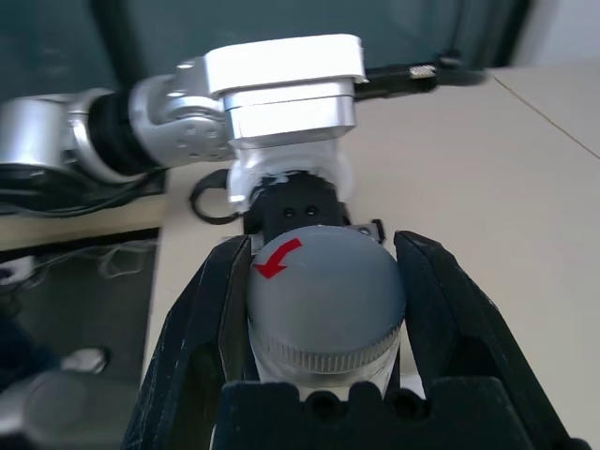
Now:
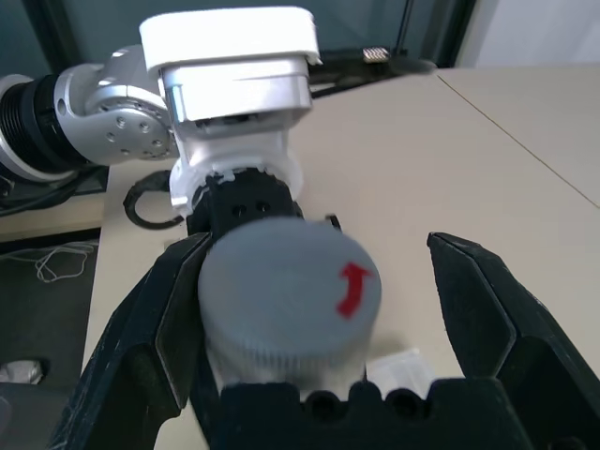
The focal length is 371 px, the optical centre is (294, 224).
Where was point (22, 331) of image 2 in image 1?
[88, 321]
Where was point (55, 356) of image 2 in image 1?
[117, 346]
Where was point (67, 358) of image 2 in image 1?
[126, 349]
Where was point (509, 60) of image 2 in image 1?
[576, 55]
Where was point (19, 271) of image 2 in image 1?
[86, 266]
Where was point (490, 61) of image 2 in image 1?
[554, 57]
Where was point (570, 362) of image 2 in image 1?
on the gripper
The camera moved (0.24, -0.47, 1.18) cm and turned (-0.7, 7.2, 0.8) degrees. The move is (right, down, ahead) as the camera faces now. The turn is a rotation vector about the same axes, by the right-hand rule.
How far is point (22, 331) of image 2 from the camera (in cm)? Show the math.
Match in image 1: (88, 321)
Lens distortion: small
Corrected for the turn = (88, 321) rotated by (0.7, -7.2, -0.8) degrees = (24, 327)
Shift in y = 327 - 331 = -4 px, too small to triangulate
Estimated depth ≈ 93.8 cm
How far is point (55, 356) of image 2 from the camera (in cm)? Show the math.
Match in image 1: (117, 346)
Lens distortion: small
Corrected for the turn = (117, 346) rotated by (0.7, -7.2, -0.8) degrees = (59, 353)
Shift in x = 59 - 55 = 4 px, too small to triangulate
Estimated depth ≈ 90.0 cm
